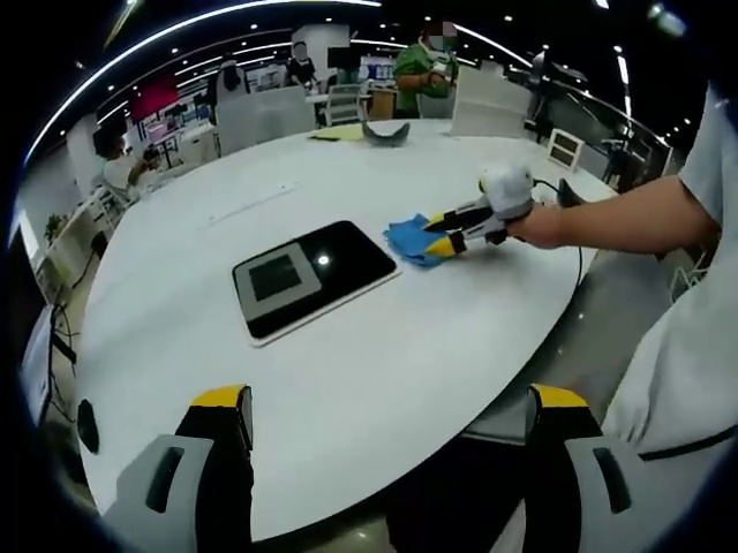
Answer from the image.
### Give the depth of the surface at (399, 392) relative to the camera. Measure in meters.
Around 0.248 meters

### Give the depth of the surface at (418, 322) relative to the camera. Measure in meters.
Around 0.309 meters

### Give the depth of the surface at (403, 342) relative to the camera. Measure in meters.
Around 0.289 meters

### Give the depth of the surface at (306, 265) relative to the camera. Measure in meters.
Around 0.361 meters

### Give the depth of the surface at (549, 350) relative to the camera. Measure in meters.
Around 0.276 meters

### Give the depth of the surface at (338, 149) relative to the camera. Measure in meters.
Around 0.748 meters

